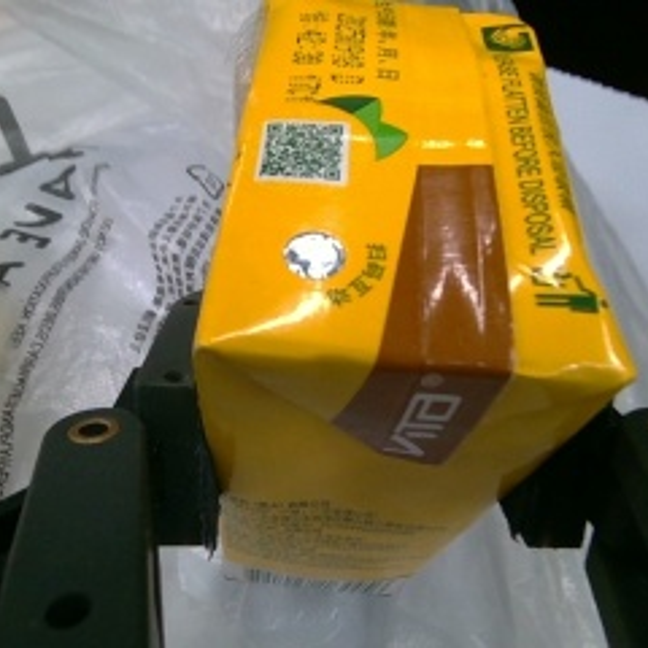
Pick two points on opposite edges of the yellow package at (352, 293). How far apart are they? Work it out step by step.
Actual span ≈ 4.2 cm
Edge pixels: (209, 280), (613, 318)
Apparent span = √((613 - 209)² + (318 - 280)²) = 406 px
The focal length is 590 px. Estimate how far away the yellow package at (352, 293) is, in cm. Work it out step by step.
Distance = focal length · actual span / apparent span = 590 · 4.2 / 406 = 6.1 cm
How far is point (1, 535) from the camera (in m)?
0.069
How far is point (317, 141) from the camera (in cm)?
7.2
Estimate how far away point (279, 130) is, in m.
0.073
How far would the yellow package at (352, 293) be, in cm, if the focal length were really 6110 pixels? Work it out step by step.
Distance = focal length · actual span / apparent span = 6110 · 4.2 / 406 = 63.2 cm
